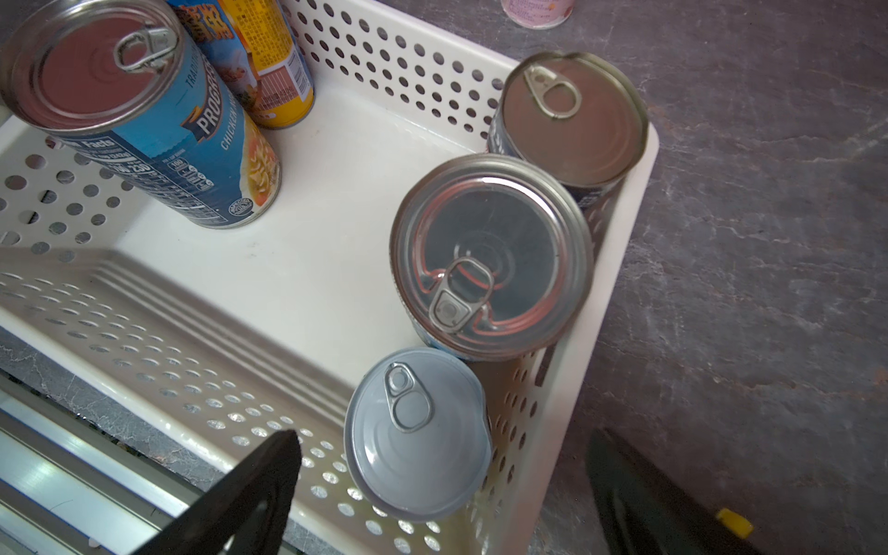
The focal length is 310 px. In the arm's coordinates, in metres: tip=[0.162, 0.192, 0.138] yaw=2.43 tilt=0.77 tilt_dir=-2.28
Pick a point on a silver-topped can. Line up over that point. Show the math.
Silver-topped can: at (491, 241)
Spot straight below the gripper: (440, 421)
Error right in the image ≈ 0.022 m
Error up in the image ≈ 0.073 m
Image right, in the arm's axes = (cos(yaw), sin(yaw)) = (cos(2.43), sin(2.43)) = (-0.757, 0.653)
Image up, in the arm's axes = (-sin(yaw), cos(yaw)) = (-0.653, -0.757)
Move = error right × image right + error up × image up = 0.022 × (-0.757, 0.653) + 0.073 × (-0.653, -0.757) = (-0.064, -0.041) m
Target = tip + move = (0.162, 0.192) + (-0.064, -0.041) = (0.098, 0.151) m
Distance to move = √((-0.064)² + (-0.041)²) = 0.076 m
Lined up already (within 0.02 m)? 0.076 ≥ 0.02, so no
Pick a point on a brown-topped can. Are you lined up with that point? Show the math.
Brown-topped can: at (569, 122)
Spot straight below the gripper: (440, 421)
Error right in the image ≈ 0.064 m
Error up in the image ≈ 0.133 m
Image right, in the arm's axes = (cos(yaw), sin(yaw)) = (cos(2.43), sin(2.43)) = (-0.757, 0.653)
Image up, in the arm's axes = (-sin(yaw), cos(yaw)) = (-0.653, -0.757)
Move = error right × image right + error up × image up = 0.064 × (-0.757, 0.653) + 0.133 × (-0.653, -0.757) = (-0.135, -0.059) m
Target = tip + move = (0.162, 0.192) + (-0.135, -0.059) = (0.027, 0.133) m
Distance to move = √((-0.135)² + (-0.059)²) = 0.147 m
Lined up (within 0.02 m)? 0.147 ≥ 0.02, so no
